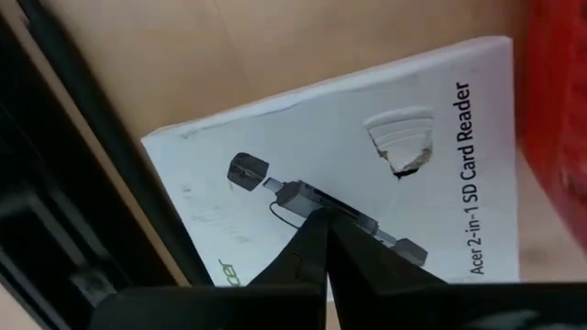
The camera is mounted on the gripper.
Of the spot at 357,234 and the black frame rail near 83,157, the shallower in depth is the spot at 357,234.
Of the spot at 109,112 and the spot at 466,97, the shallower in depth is the spot at 466,97.
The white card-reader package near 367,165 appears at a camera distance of 0.101 metres.
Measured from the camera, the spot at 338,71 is 0.093 metres away.
